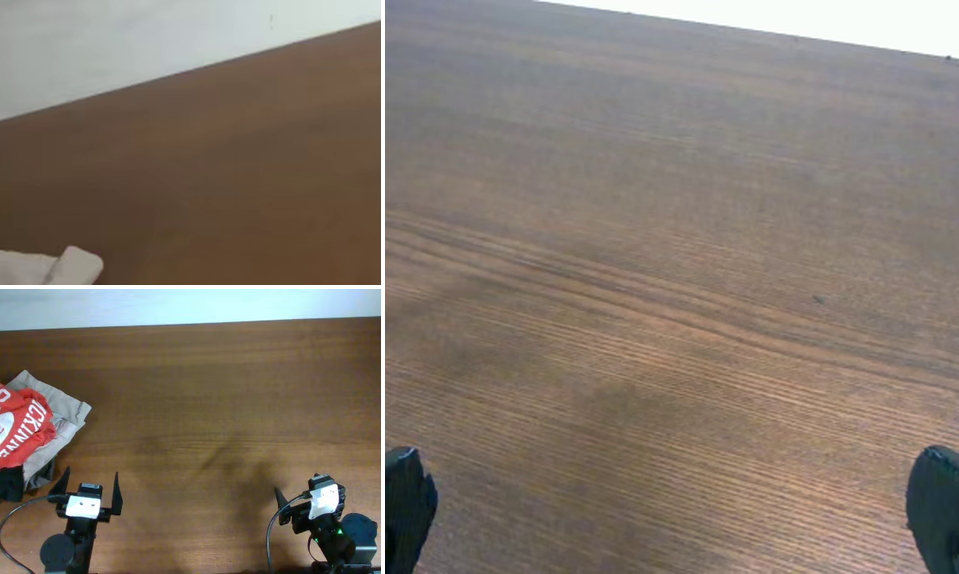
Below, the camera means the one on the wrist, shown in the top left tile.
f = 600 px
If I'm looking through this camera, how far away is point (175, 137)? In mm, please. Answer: About 509 mm.
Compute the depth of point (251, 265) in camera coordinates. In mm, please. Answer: Its depth is about 356 mm.
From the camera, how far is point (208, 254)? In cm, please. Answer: Maybe 37.3 cm.
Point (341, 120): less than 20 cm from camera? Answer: no
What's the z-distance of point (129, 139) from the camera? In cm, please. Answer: It's 52.5 cm away.
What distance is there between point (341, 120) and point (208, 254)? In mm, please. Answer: 172 mm or so.
